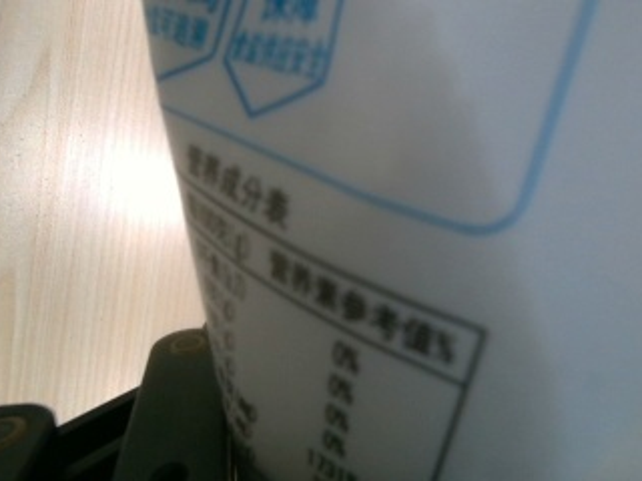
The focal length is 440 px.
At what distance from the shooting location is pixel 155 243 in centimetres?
27.2

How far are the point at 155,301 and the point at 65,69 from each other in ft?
0.504

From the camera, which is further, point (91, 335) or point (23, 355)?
point (91, 335)

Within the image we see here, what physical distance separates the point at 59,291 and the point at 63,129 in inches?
2.70

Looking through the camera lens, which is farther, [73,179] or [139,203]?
[139,203]

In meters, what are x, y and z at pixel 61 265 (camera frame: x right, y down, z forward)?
(-0.111, 0.011, 0.189)

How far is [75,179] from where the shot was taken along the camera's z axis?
0.622 feet

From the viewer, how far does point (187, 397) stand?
0.233 feet

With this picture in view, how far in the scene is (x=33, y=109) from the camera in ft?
0.529

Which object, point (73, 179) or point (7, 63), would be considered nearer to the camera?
point (7, 63)

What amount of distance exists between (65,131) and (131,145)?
51 mm

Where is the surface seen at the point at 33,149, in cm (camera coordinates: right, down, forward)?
(-10.7, -3.4, 16.4)

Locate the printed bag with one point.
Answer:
(468, 201)

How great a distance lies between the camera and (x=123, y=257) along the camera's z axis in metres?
0.237

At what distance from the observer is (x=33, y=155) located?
0.539 feet

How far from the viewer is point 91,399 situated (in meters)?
0.226

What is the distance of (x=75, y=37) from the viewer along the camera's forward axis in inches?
7.00

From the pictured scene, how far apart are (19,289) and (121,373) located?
0.105 m
